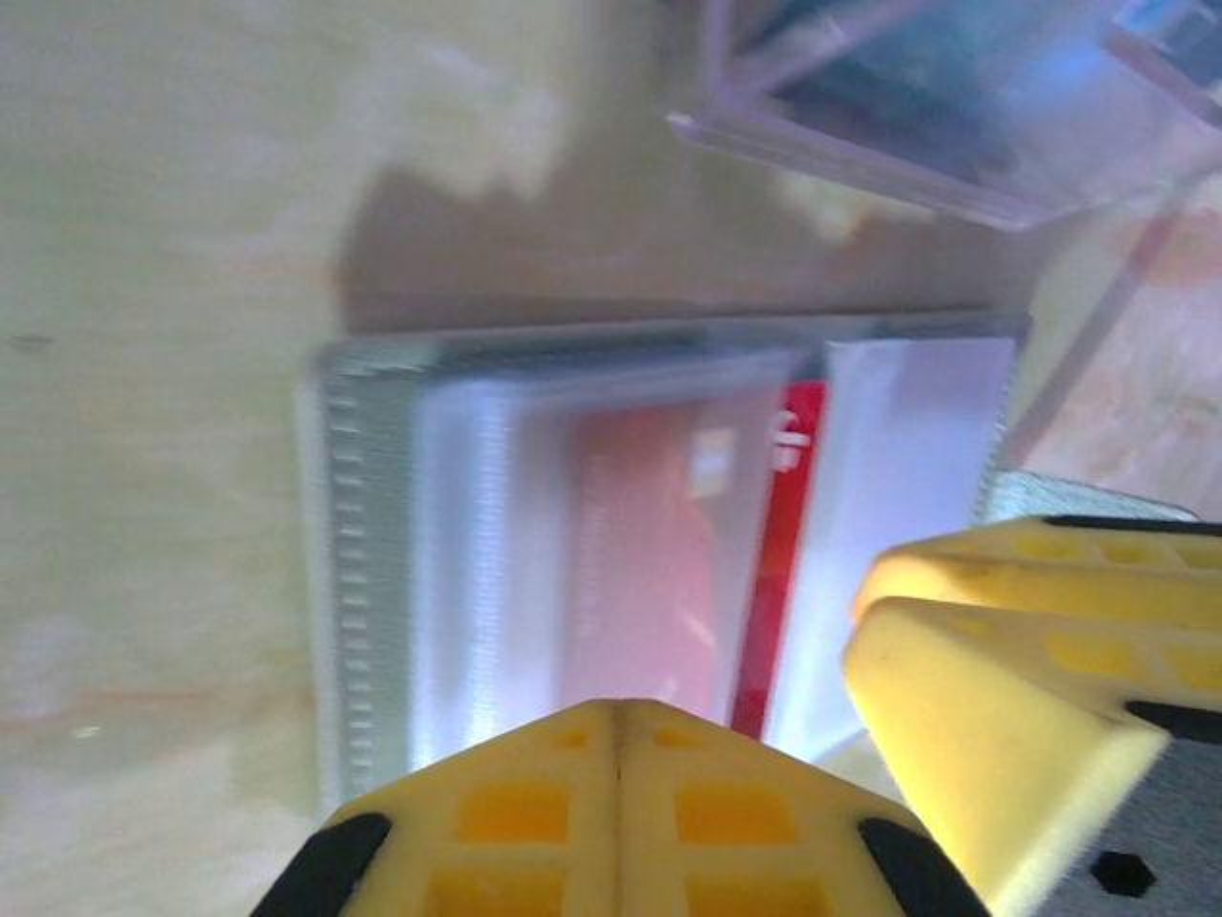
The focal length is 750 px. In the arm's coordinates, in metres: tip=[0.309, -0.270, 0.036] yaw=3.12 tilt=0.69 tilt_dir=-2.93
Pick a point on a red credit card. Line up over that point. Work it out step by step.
Red credit card: at (795, 440)
Spot straight below the gripper: (571, 653)
Offset right in the image ≈ 0.048 m
Offset up in the image ≈ 0.021 m
Image right, in the arm's axes = (cos(yaw), sin(yaw)) = (cos(3.12), sin(3.12)) = (-1.000, 0.022)
Image up, in the arm's axes = (-sin(yaw), cos(yaw)) = (-0.022, -1.000)
Move = offset right × image right + offset up × image up = 0.048 × (-1.000, 0.022) + 0.021 × (-0.022, -1.000) = (-0.048, -0.020) m
New position = tip + move = (0.309, -0.270) + (-0.048, -0.020) = (0.261, -0.290) m
Distance to move = √((-0.048)² + (-0.020)²) = 0.052 m
Lined up already (within 0.02 m)? 0.052 ≥ 0.02, so no
